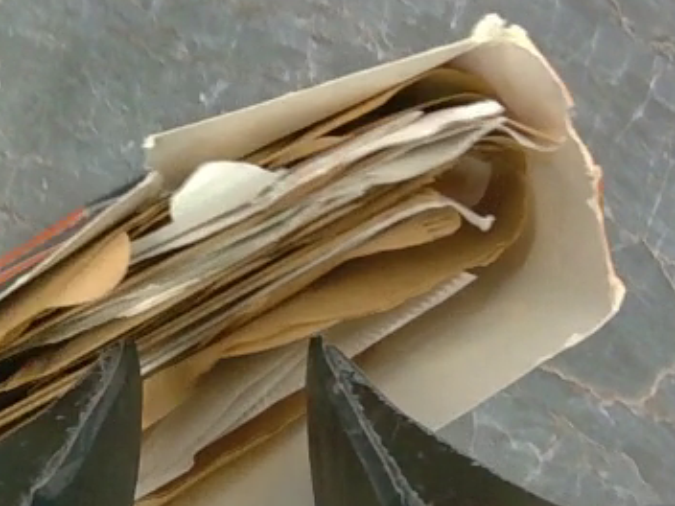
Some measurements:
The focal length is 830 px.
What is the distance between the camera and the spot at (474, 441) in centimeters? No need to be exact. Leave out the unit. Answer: 30
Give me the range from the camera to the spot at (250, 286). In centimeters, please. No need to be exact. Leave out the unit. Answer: 16
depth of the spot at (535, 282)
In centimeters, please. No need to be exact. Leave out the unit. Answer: 18
